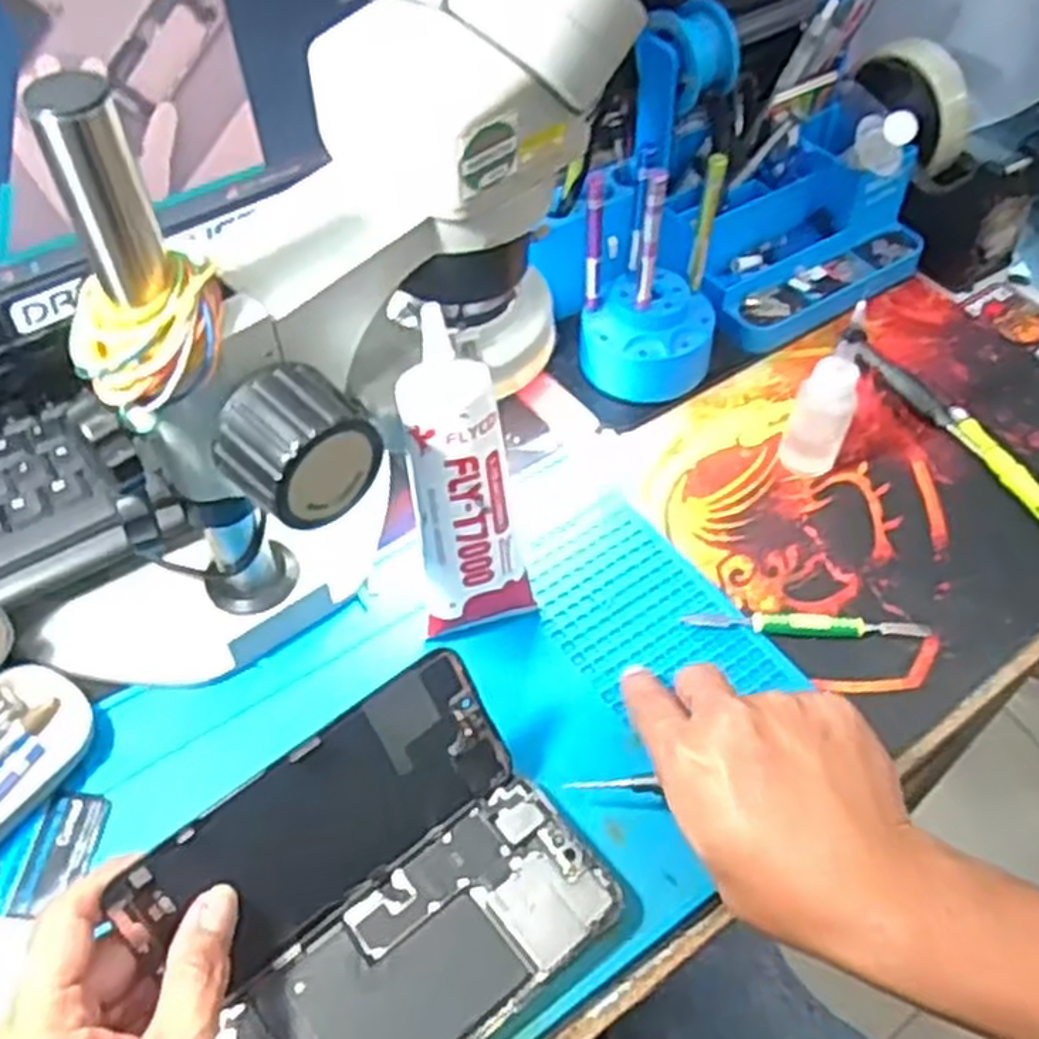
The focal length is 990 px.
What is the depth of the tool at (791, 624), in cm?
48.6
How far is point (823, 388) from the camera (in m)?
0.51
